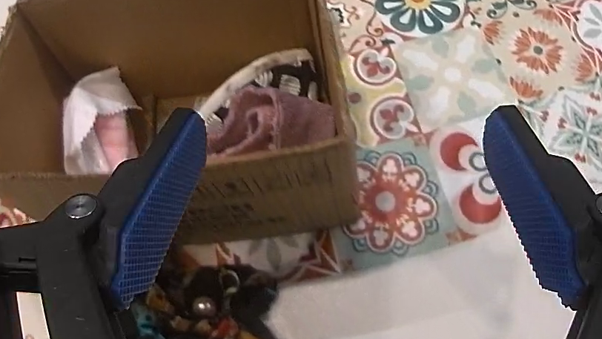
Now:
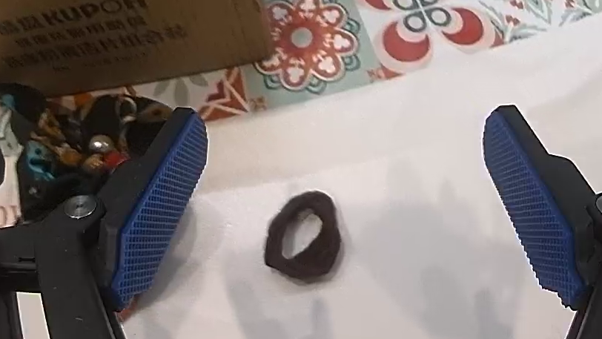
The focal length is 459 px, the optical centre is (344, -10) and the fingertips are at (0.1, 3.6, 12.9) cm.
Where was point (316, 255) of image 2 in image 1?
out of view
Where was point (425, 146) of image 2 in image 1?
[496, 300]
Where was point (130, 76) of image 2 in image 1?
[225, 239]
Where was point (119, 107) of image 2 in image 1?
[222, 278]
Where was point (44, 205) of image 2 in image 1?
out of view
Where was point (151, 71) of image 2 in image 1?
[246, 236]
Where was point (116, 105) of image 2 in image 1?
[219, 276]
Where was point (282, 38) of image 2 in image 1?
[366, 201]
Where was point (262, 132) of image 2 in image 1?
[352, 291]
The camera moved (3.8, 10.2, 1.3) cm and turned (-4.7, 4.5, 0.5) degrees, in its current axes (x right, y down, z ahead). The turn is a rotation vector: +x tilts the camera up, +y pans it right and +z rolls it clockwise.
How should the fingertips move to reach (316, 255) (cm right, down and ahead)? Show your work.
Match in image 1: out of view, so can't triangulate
Estimated depth: about 22.1 cm
Right of the camera: about -1.5 cm
Down from the camera: about 14.5 cm
Offset = (right, down, depth) - fingertips = (-1.5, 14.5, 22.1) - (0.1, 3.6, 12.9) = (-1.6, 10.9, 9.2) cm
Between the fingers? no
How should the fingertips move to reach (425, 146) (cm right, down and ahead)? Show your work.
Match in image 1: (496, 300)
Lens distortion: too large to triangulate
Estimated depth: about 27.3 cm
Right of the camera: about 5.1 cm
Down from the camera: about 9.8 cm
Offset = (right, down, depth) - fingertips = (5.1, 9.8, 27.3) - (0.1, 3.6, 12.9) = (5.0, 6.2, 14.4) cm
Between the fingers? no
